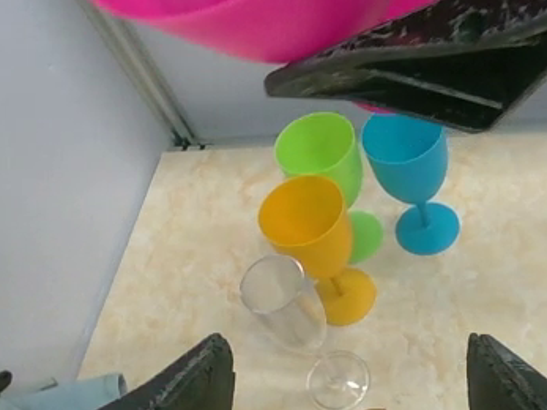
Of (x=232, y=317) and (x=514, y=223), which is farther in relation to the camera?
(x=232, y=317)

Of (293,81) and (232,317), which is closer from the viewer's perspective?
(293,81)

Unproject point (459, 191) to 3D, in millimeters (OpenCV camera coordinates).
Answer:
(225, -17, 732)

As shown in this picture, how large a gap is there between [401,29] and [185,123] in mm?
827

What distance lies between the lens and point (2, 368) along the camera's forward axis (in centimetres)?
67.6

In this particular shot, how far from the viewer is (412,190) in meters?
0.61

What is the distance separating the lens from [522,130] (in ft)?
2.52

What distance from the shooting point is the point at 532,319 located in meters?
0.60

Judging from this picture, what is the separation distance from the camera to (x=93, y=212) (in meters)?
0.82

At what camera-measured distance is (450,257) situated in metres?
0.68

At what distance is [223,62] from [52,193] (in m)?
0.28

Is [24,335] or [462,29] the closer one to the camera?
[462,29]

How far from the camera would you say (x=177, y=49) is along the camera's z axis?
0.87m

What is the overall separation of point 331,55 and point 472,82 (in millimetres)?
44

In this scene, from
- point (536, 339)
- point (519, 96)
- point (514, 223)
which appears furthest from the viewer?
point (514, 223)

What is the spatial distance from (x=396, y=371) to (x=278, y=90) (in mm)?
478

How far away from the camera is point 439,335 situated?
0.63 meters

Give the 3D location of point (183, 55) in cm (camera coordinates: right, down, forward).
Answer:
(-11.8, -19.9, 87.7)

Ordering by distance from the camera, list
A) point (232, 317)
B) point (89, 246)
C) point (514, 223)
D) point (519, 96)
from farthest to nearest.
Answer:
point (89, 246) → point (232, 317) → point (514, 223) → point (519, 96)

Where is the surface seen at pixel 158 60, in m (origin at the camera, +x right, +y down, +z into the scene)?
(-0.155, -0.196, 0.897)

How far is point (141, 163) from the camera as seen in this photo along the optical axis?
0.91 metres

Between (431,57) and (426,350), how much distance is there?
1.628 ft
